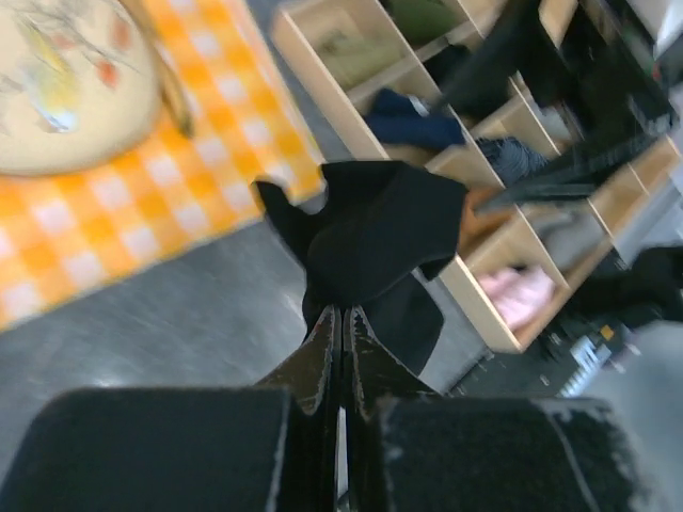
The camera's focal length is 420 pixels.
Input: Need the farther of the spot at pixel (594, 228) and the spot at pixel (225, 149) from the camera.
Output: The spot at pixel (594, 228) is the farther one.
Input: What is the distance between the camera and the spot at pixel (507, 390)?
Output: Looks like 50.7 cm.
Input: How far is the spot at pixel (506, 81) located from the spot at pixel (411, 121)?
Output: My estimate is 15.2 cm.
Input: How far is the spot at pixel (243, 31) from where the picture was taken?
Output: 44.0 cm from the camera.
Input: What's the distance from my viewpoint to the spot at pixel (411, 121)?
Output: Roughly 45.9 cm from the viewpoint.
